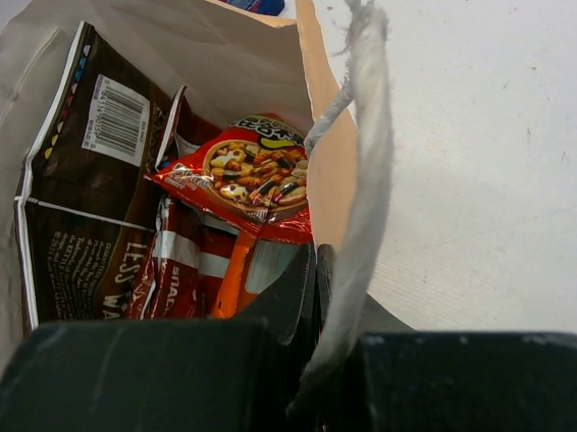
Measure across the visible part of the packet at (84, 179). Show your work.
True size ≈ 6.8 cm
Edge pixels: (24, 169), (160, 193)
Apparent size = √((160 - 24)² + (193 - 169)²) = 138 px
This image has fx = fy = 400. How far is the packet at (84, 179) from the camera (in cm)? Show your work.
Distance from the camera = focal length × true size / apparent size = 400 × 6.8 / 138 = 19.7 cm
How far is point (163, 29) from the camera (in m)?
0.200
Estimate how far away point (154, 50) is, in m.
0.213
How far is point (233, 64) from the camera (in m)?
0.210
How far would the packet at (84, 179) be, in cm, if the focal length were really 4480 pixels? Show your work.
Distance from the camera = focal length × true size / apparent size = 4480 × 6.8 / 138 = 220.8 cm
